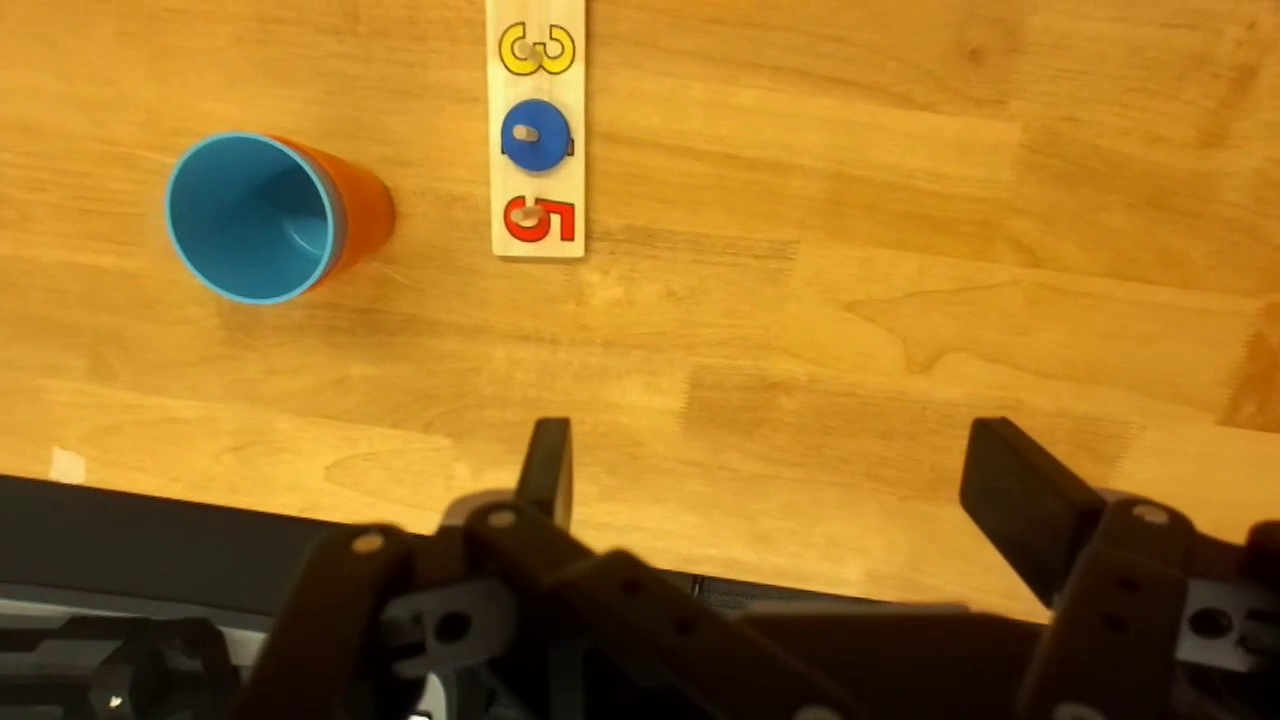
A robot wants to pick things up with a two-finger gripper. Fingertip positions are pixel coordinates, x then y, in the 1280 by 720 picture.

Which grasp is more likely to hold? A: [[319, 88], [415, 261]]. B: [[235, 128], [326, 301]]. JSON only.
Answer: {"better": "B", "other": "slips"}

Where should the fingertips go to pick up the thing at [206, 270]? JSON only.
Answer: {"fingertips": [[263, 120], [301, 309]]}

